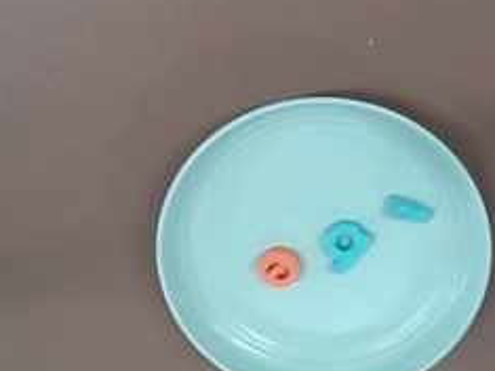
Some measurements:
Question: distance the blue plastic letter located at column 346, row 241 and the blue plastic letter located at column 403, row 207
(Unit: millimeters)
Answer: approx. 43 millimeters

